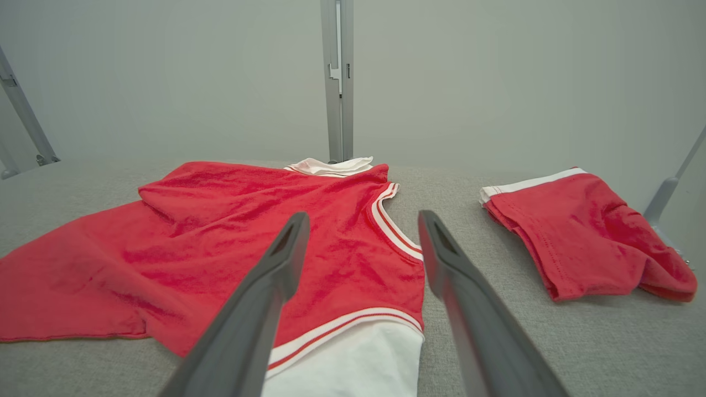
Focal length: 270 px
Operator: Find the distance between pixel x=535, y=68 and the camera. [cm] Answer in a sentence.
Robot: The camera is separated from pixel x=535, y=68 by 62.8 cm.
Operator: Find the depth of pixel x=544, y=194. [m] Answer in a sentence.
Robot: Looking through the camera, pixel x=544, y=194 is about 0.289 m away.
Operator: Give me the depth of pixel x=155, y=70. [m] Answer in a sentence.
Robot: Pixel x=155, y=70 lies at roughly 0.682 m from the camera.
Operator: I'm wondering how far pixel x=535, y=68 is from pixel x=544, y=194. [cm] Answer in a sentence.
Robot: A straight line from pixel x=544, y=194 to pixel x=535, y=68 would be 50.6 cm long.
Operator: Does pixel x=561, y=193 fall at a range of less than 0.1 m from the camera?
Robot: No
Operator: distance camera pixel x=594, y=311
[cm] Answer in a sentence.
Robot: The estimated depth of pixel x=594, y=311 from the camera is 22.2 cm.
